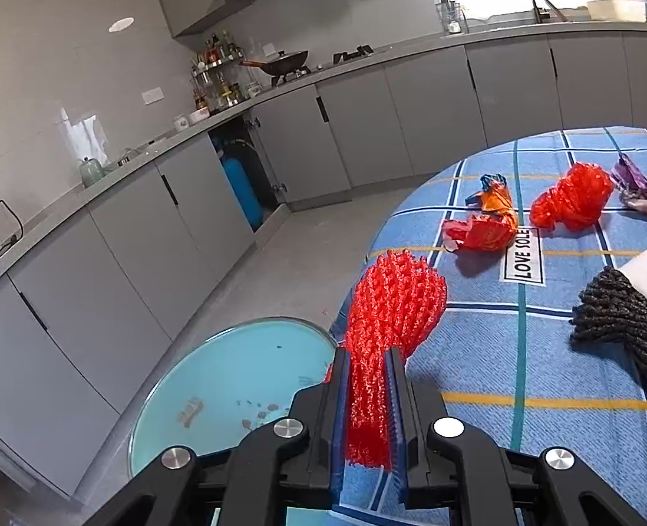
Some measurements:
- Depth reading at the blue plaid tablecloth @ (512,354)? Round it.
- 0.2 m
- I want the one farther from the camera, the surface at (357,486) or the surface at (422,110).
- the surface at (422,110)
- How much extra depth does the surface at (411,174) have over the surface at (320,280)? Round it.
- 0.4 m
